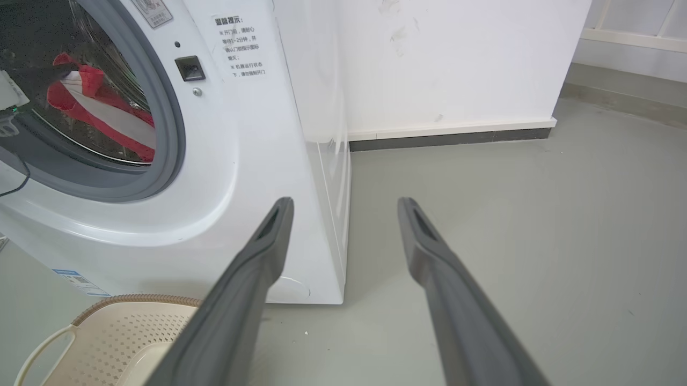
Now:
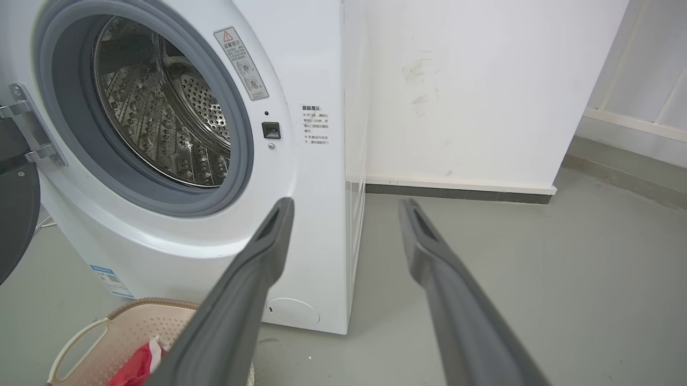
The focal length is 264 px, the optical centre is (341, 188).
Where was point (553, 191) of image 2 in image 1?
[552, 123]
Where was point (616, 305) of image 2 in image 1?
[630, 236]
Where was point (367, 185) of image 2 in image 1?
[351, 143]
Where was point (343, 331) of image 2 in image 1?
[339, 301]
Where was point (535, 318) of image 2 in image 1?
[544, 260]
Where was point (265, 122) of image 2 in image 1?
[180, 58]
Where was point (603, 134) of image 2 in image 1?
[601, 56]
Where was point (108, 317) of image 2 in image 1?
[73, 323]
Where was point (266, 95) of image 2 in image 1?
[169, 17]
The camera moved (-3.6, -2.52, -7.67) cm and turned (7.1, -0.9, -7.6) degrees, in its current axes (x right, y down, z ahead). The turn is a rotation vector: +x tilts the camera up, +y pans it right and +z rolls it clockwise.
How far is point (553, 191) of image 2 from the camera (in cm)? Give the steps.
Same point in image 1: (552, 123)
Lens distortion: small
With the camera's turn undone = (552, 123) rotated by (-7.1, 0.9, 7.6) degrees = (560, 185)
Parallax in x = 560 - 553 = 7 px, too small to triangulate
Depth ≈ 92.4 cm
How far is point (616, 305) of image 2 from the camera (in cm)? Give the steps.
Same point in image 1: (630, 236)
Lens distortion: too large to triangulate
Depth ≈ 61.6 cm
